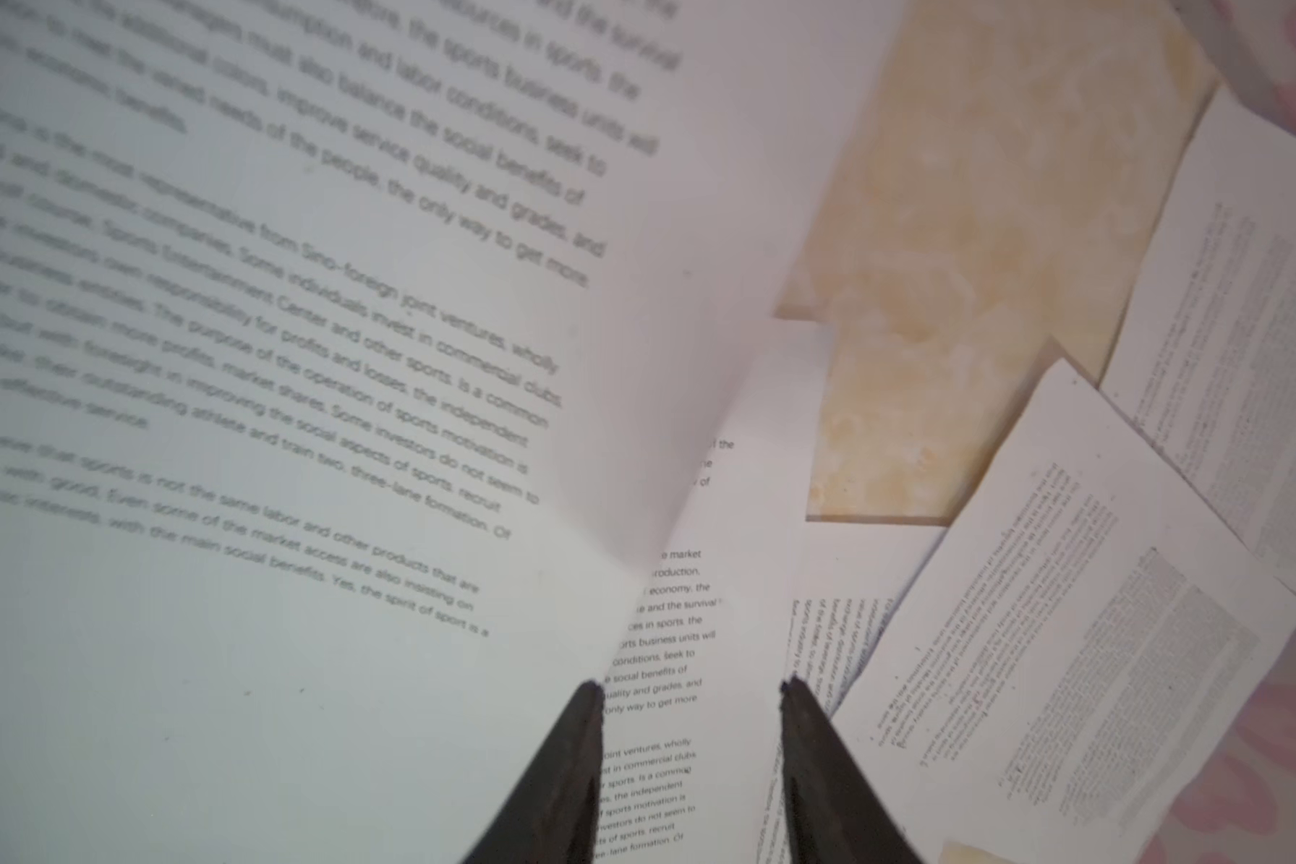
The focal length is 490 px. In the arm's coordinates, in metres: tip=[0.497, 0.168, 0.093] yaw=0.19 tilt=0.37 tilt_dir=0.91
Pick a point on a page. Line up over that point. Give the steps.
Page: at (1246, 371)
Where the gripper would land: (622, 541)
Error right in the image ≈ 0.311 m
Error up in the image ≈ 0.044 m
Image right, in the arm's axes = (cos(yaw), sin(yaw)) = (cos(0.19), sin(0.19)) = (0.982, 0.189)
Image up, in the arm's axes = (-sin(yaw), cos(yaw)) = (-0.189, 0.982)
Move = error right * image right + error up * image up = 0.311 * (0.982, 0.189) + 0.044 * (-0.189, 0.982) = (0.297, 0.102) m
Goal = tip + move = (0.497, 0.168) + (0.297, 0.102) = (0.794, 0.270) m
Length of the move = sqrt(0.297^2 + 0.102^2) = 0.314 m
Already lined up (within 0.02 m)? 0.314 >= 0.02, so no
